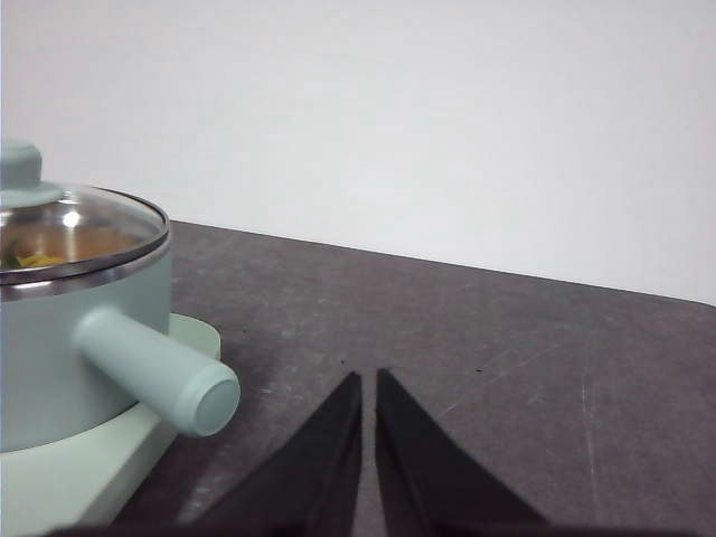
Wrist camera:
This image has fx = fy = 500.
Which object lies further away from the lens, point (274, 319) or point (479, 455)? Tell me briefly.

Looks like point (274, 319).

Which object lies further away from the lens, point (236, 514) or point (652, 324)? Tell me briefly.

Looks like point (652, 324).

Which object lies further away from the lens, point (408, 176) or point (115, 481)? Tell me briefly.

Looks like point (408, 176).

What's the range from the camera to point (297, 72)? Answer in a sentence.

The camera is 0.684 m from point (297, 72).

